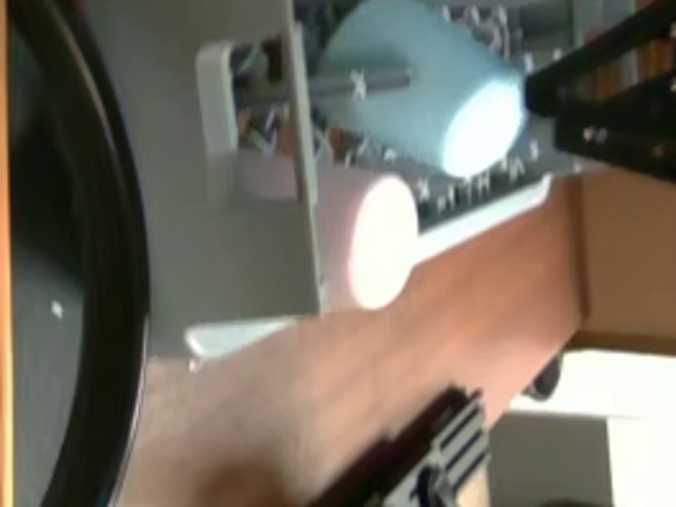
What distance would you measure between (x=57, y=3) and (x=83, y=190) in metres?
0.078

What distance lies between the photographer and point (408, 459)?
596mm

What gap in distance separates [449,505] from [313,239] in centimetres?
31.9

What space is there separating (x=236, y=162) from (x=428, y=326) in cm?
34.0

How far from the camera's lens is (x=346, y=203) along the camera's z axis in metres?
0.345

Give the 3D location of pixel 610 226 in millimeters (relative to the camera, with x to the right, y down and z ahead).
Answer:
(277, -27, 948)

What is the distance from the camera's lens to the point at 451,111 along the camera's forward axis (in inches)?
17.20

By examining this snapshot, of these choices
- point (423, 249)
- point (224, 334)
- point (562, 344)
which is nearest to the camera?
point (224, 334)

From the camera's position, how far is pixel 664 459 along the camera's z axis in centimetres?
258.1

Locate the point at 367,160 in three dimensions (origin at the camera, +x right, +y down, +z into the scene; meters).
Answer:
(0.016, -0.058, 0.535)

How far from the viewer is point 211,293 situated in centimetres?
35.1

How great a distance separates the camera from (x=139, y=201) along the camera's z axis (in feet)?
1.172

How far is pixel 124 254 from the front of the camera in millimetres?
356

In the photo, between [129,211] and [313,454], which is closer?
[129,211]

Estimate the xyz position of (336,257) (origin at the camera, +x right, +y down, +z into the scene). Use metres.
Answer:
(-0.002, 0.002, 0.343)

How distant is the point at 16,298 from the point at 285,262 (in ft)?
0.357

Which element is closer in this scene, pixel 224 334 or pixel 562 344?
pixel 224 334

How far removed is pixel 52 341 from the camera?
1.096 feet

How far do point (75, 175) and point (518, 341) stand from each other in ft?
1.805

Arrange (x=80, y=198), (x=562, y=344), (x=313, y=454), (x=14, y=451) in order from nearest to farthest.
(x=14, y=451), (x=80, y=198), (x=313, y=454), (x=562, y=344)

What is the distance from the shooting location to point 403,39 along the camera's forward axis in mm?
447

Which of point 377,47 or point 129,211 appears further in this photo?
point 377,47

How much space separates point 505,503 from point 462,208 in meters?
2.258
